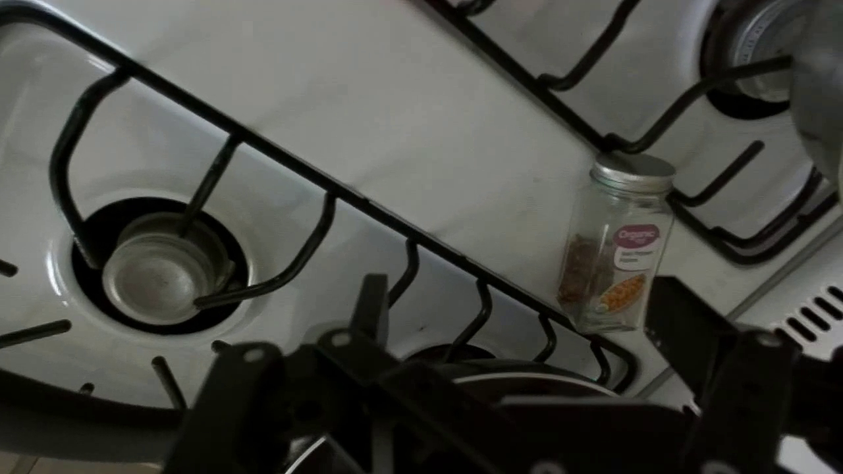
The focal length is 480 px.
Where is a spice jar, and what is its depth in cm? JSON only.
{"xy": [622, 219], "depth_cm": 26.0}
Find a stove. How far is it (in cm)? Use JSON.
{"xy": [135, 172], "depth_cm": 27.5}
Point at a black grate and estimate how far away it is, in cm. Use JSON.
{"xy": [771, 237], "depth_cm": 34.4}
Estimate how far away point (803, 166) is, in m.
0.33
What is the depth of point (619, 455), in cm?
8.2
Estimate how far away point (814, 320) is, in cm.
33.1
